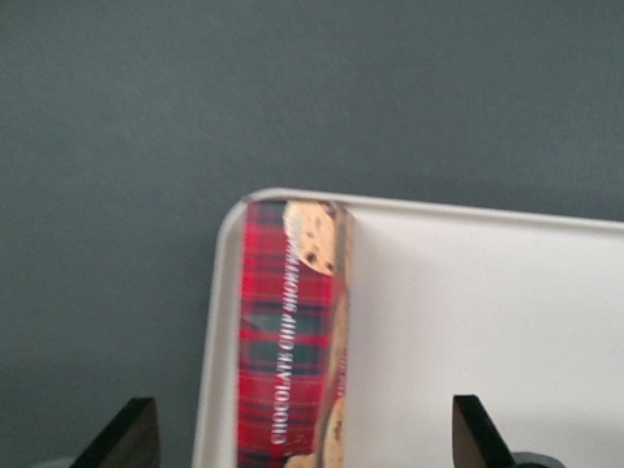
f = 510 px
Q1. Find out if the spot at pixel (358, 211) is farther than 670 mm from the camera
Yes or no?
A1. no

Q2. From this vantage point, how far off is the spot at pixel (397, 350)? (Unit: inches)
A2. Roughly 10.9 in.

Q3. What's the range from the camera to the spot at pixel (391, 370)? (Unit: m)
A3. It's about 0.276 m away.

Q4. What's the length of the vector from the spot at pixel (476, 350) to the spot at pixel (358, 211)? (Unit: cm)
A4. Roughly 10.0 cm.

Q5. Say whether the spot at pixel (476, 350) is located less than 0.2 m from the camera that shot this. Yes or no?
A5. no

